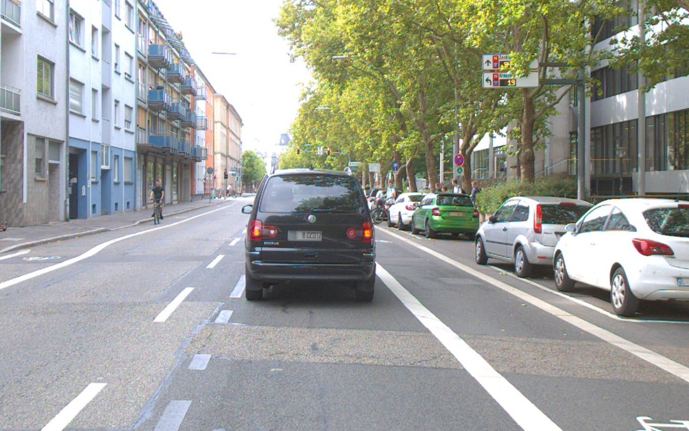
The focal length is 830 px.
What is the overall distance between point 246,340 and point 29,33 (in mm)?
23598

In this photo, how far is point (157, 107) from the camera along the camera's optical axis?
54.1 meters

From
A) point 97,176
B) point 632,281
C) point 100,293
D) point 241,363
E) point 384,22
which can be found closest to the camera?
point 241,363

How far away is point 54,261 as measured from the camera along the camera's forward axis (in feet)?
54.7

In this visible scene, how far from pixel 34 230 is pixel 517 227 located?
16460 millimetres

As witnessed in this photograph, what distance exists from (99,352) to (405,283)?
6.71 m

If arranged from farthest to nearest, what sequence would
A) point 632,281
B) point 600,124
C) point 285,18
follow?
point 600,124 > point 285,18 > point 632,281

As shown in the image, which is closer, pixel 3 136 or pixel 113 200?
pixel 3 136

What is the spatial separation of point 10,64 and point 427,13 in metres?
14.3

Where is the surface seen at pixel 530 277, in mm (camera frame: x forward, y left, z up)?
(15305, -3395, -1078)

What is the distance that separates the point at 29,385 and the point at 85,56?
107ft

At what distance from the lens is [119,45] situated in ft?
142

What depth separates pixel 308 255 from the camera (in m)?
10.1

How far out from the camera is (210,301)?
10.9 meters

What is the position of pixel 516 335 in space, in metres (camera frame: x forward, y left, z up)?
(8.99, -1.84, -1.22)

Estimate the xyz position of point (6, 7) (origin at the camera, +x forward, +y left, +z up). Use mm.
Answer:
(26470, 10989, 6446)

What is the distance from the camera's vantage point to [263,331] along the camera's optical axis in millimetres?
8747

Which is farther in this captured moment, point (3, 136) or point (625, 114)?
point (625, 114)

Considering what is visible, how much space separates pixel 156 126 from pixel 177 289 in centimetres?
4628

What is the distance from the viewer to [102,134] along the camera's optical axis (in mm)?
39890

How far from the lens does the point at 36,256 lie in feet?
59.3

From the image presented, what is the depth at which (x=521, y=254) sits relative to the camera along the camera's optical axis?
15278 millimetres

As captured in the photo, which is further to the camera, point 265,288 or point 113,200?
point 113,200
